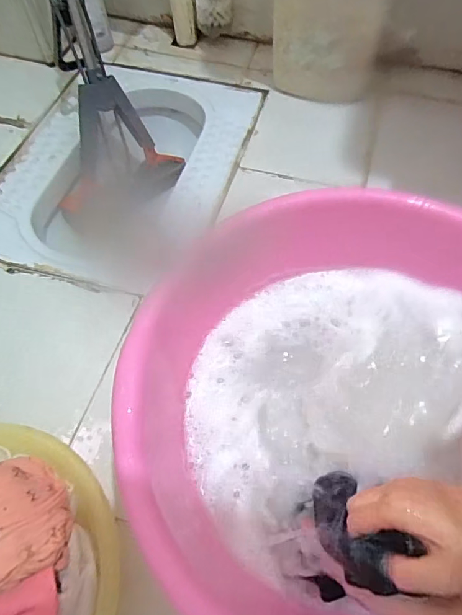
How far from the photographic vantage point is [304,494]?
47.2cm

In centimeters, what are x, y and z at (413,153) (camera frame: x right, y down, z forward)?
(37.5, -31.7, 86.8)

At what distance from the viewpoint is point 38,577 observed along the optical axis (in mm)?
372

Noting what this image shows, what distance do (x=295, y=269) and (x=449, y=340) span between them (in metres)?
0.21

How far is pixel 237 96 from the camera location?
930 millimetres

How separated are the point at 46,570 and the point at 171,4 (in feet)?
3.55

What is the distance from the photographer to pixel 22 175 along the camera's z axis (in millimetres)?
793

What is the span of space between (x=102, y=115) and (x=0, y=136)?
0.20 meters

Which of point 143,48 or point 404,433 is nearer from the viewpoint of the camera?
point 404,433

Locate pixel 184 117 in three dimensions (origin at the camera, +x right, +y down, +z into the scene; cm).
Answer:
(-10.5, -43.4, 98.5)

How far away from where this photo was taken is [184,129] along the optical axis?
3.396 ft

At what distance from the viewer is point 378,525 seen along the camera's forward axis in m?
0.33

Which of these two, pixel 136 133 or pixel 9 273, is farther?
pixel 136 133

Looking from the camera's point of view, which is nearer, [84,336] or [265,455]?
[265,455]

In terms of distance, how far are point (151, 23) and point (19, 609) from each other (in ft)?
3.79

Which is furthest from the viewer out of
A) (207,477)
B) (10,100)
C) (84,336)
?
(10,100)

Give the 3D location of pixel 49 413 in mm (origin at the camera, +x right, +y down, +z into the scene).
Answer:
(-240, 140, 593)

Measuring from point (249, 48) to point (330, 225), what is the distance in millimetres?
685

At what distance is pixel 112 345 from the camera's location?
2.119 ft

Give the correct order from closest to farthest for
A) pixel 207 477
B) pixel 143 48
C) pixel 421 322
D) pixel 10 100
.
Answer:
pixel 207 477
pixel 421 322
pixel 10 100
pixel 143 48

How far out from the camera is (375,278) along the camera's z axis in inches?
23.35

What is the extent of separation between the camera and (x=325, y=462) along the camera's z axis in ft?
1.63

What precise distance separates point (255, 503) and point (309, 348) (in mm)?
198
